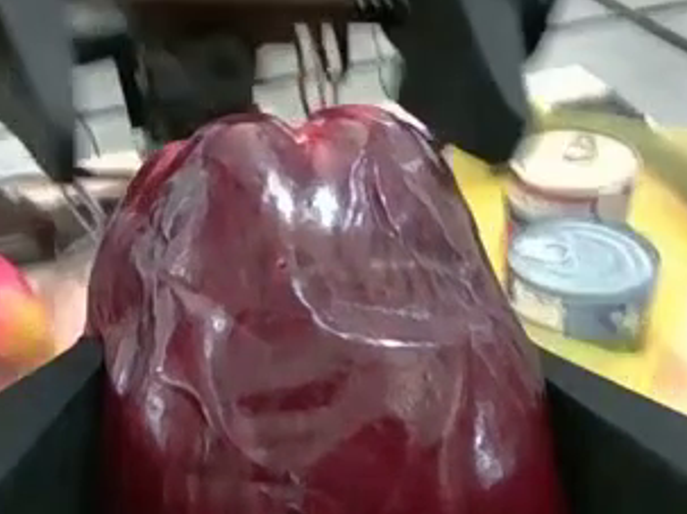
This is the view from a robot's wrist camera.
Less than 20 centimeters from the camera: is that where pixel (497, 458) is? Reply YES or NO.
YES.

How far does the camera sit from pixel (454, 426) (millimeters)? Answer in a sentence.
The estimated depth of pixel (454, 426) from the camera is 80 millimeters.

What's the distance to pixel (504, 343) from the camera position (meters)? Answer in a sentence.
Pixel (504, 343) is at a depth of 0.089 meters.

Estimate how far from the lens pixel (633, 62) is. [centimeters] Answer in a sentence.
Along the camera's viewing axis, pixel (633, 62) is 286.0 centimeters out.

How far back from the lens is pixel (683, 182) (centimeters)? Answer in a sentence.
The distance between the lens and pixel (683, 182) is 59.2 centimeters.

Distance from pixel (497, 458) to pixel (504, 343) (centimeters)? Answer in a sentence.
Pixel (504, 343) and pixel (497, 458) sit about 1.4 centimeters from each other.

